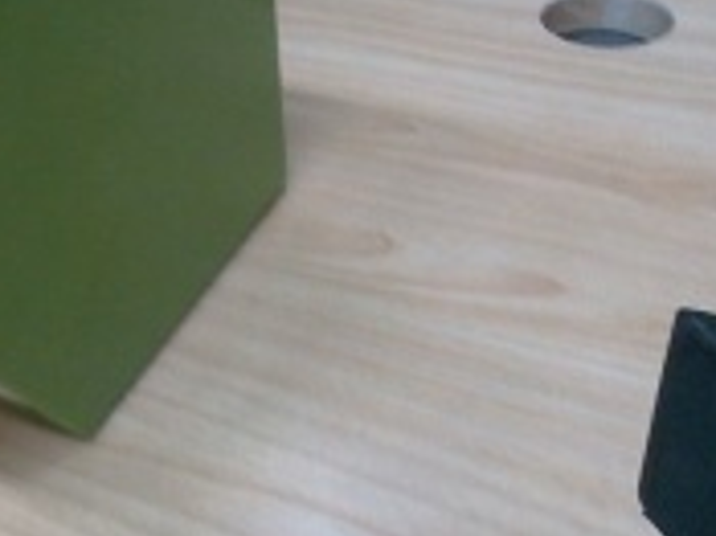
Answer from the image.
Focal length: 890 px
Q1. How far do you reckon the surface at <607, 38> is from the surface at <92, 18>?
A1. 28.0 centimeters

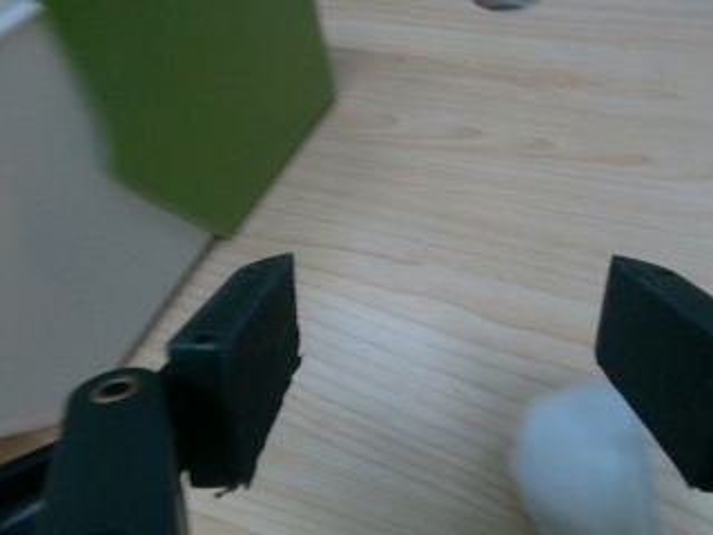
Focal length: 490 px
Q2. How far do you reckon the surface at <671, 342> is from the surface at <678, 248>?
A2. 14.4 centimeters

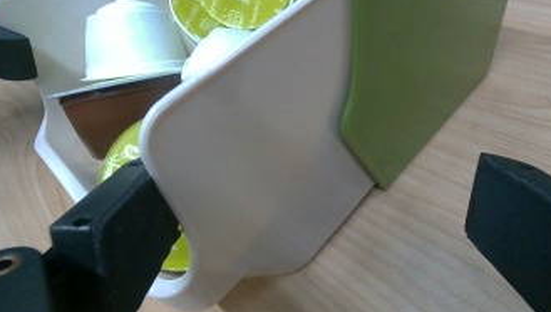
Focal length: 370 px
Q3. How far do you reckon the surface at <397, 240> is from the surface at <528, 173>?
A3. 9.5 centimeters

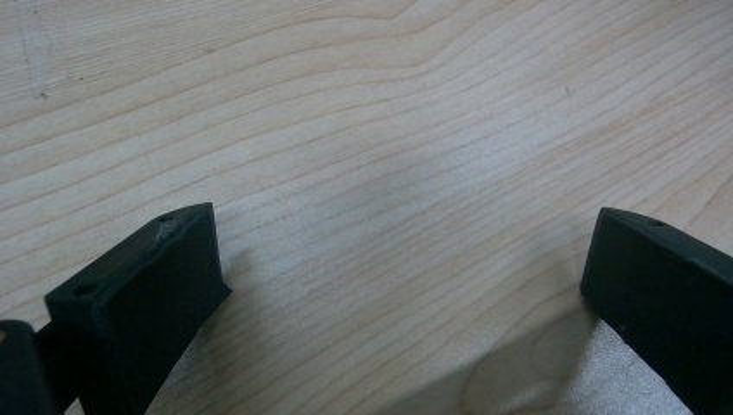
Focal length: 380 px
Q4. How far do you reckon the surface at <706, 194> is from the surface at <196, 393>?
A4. 14.7 centimeters

